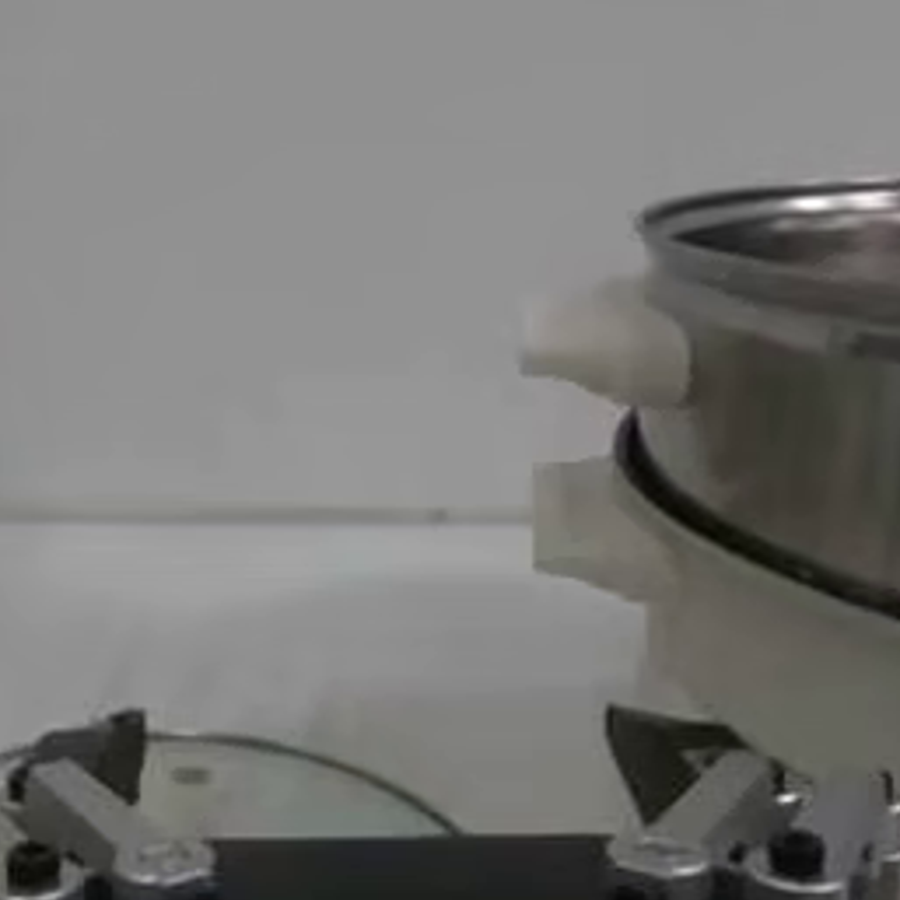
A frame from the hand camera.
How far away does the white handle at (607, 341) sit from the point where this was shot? 31.4 cm
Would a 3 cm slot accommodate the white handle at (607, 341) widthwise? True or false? false
